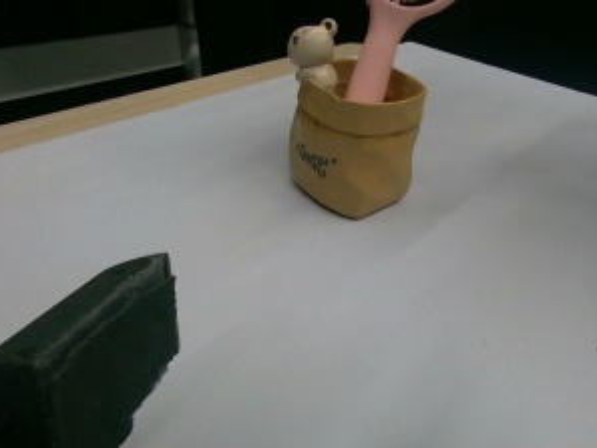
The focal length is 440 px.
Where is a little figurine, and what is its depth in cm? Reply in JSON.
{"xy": [310, 45], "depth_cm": 24.5}
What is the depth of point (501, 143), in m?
0.40
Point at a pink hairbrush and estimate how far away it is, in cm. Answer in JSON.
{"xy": [372, 81], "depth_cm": 26.3}
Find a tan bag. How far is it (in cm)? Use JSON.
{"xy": [354, 137], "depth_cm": 24.5}
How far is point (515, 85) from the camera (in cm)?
53.0
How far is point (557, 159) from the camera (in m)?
0.38
